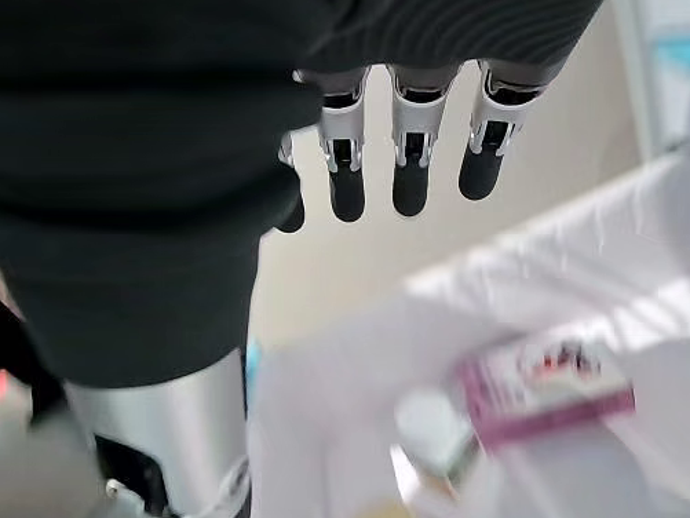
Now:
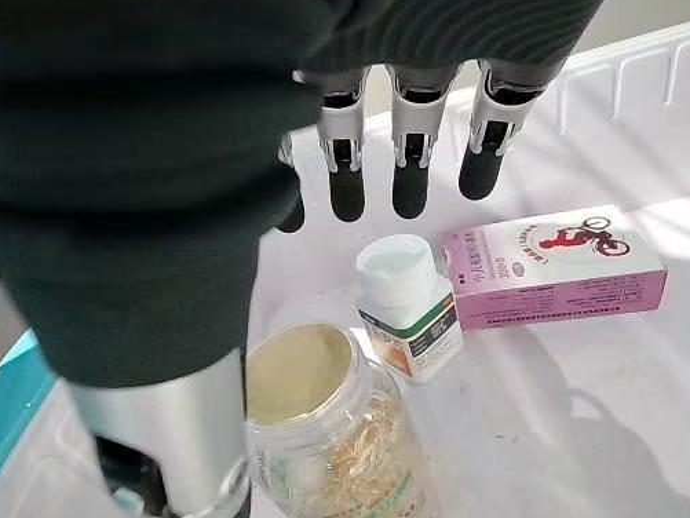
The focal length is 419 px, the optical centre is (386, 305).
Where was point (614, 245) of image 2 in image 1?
[589, 362]
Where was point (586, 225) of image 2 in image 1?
[564, 351]
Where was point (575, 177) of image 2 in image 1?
[547, 305]
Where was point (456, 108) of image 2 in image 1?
[445, 276]
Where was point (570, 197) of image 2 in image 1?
[548, 321]
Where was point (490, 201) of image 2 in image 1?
[486, 334]
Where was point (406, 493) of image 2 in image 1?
out of view
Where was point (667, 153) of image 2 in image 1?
[614, 277]
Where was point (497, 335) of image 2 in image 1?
[514, 449]
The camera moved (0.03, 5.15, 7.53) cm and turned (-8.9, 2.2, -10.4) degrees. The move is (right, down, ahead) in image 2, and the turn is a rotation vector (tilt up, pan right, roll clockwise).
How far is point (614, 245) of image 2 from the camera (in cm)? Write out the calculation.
In image 1: (589, 362)
Lens distortion: small
Corrected for the turn = (589, 362) rotated by (8.9, -2.2, 10.4) degrees = (559, 330)
Shift in y = 330 - 245 = 85 px
Pixels from centre = 330 - 305 = 25 px
Depth = (focal length * move down - pixels from centre * move ahead) / shift = (419 * 5.15 - 25 * 7.53) / 85 = (2157.85 - 188.25) / 85 = 1969.6 / 85 = 23.2 cm
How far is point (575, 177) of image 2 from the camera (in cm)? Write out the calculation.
In image 1: (547, 305)
Lens distortion: small
Corrected for the turn = (547, 305) rotated by (8.9, -2.2, 10.4) degrees = (533, 268)
Shift in y = 268 - 177 = 91 px
Pixels from centre = 268 - 305 = -37 px
Depth = (focal length * move down - pixels from centre * move ahead) / shift = (419 * 5.15 - (-37) * 7.53) / 91 = (2157.85 - (-278.61)) / 91 = 2436.46 / 91 = 26.8 cm
